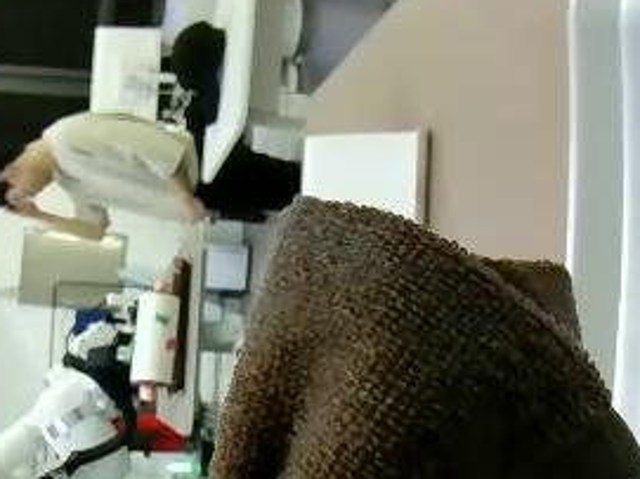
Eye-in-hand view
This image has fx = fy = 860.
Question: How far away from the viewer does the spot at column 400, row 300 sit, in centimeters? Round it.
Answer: 12 centimeters from the camera.

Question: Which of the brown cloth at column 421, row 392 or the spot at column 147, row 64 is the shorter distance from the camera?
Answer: The brown cloth at column 421, row 392 is the nearer one.

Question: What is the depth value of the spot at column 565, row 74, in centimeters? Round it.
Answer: 53 centimeters, roughly.

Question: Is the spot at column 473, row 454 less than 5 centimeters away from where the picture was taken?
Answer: no

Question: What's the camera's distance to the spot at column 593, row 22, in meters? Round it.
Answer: Somewhere near 0.46 meters.

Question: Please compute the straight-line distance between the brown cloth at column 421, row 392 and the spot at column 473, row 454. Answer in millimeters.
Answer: It's about 12 millimeters.

